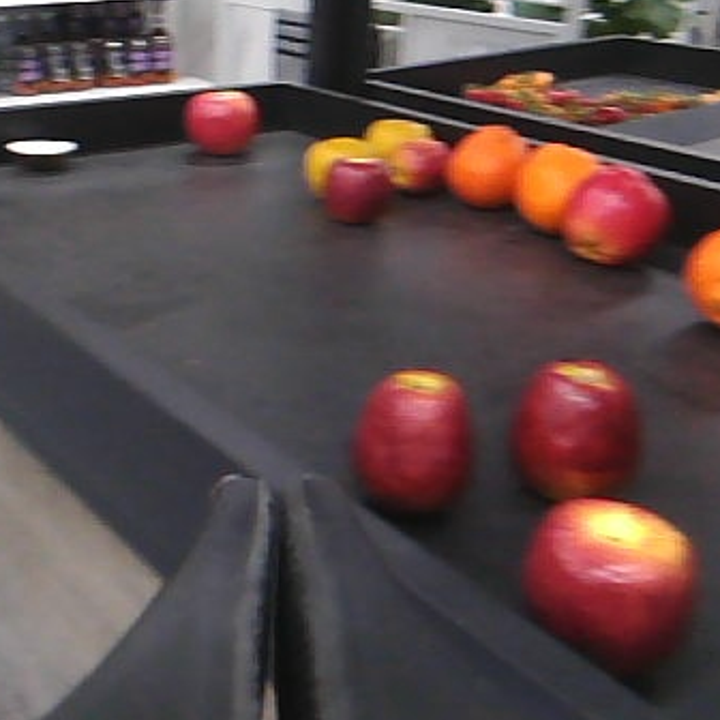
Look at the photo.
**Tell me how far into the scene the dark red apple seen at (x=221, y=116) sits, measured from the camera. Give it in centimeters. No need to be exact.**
141 centimeters.

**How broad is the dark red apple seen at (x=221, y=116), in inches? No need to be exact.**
4 inches.

